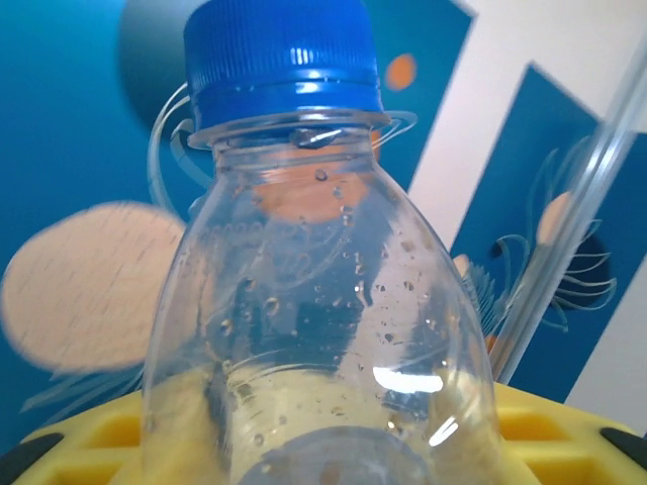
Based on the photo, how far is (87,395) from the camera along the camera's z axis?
1.268ft

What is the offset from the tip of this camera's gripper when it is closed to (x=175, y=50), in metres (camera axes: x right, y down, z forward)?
(-0.121, -0.189, 0.224)

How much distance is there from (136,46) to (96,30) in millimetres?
28

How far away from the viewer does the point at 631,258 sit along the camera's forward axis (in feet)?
2.115

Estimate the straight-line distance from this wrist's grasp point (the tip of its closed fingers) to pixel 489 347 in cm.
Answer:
76.5

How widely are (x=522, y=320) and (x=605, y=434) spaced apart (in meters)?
0.774

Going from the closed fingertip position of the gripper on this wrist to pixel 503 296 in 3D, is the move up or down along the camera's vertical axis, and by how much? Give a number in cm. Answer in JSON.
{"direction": "down", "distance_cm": 6.5}

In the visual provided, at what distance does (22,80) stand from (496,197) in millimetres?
577

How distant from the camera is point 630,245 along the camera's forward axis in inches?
25.53

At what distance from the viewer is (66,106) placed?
0.968 ft

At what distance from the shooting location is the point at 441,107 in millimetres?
481

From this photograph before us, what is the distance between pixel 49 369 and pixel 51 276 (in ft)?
0.307

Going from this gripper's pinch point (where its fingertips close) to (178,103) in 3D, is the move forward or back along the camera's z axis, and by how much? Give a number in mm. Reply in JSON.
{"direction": "forward", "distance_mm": 240}

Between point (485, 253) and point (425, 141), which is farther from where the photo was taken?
point (485, 253)

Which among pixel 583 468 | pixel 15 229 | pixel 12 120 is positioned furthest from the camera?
pixel 15 229

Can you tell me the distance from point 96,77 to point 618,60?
0.753m

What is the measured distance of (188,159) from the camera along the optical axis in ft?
1.165

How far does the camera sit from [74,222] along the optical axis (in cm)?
32.6

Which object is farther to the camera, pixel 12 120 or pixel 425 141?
pixel 425 141

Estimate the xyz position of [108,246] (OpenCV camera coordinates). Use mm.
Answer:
(-189, 4, 347)

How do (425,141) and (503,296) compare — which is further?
(503,296)

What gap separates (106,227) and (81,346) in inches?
4.66

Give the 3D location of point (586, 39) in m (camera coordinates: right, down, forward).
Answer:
(0.388, -0.298, 0.581)

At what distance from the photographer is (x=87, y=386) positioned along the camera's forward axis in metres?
0.383

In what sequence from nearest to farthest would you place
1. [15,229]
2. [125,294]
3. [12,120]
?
[12,120] < [15,229] < [125,294]

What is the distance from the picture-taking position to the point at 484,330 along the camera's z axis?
2.400 ft

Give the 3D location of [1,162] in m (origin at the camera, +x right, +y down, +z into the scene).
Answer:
(-0.236, -0.058, 0.288)
